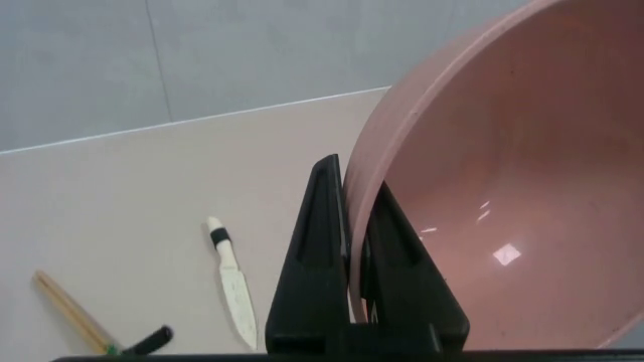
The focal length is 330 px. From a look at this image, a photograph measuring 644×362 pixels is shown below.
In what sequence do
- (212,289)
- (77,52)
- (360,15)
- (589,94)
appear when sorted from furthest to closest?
(360,15) → (77,52) → (212,289) → (589,94)

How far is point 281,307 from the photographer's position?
0.224 ft

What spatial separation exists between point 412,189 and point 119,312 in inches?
14.67

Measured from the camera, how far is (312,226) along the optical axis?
8.8 centimetres

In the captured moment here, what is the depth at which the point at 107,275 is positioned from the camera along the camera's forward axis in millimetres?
401

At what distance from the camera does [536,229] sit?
6.03 inches

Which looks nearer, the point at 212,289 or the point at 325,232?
the point at 325,232

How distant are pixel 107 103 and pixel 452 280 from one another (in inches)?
26.28

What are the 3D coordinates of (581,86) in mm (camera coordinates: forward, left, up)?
(125, -101, 38)

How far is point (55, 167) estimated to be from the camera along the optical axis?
552 mm

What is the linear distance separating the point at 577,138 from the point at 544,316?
78 millimetres

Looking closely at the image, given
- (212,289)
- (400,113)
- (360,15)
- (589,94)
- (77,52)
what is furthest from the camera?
(360,15)

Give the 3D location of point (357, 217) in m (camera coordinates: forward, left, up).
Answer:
(0.084, -0.010, -0.008)

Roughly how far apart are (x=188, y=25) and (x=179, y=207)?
33.9 cm

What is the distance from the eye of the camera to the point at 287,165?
25.39 inches

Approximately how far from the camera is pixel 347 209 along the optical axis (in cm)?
9.4

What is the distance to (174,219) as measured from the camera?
0.49 metres

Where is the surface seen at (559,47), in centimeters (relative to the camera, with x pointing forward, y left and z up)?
(11.2, -8.3, 4.7)

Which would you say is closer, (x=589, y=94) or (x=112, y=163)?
(x=589, y=94)

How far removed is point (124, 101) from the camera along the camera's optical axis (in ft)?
2.02

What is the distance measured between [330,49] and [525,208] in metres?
0.74

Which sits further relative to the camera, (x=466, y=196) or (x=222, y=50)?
(x=222, y=50)

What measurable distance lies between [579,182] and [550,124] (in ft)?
0.10
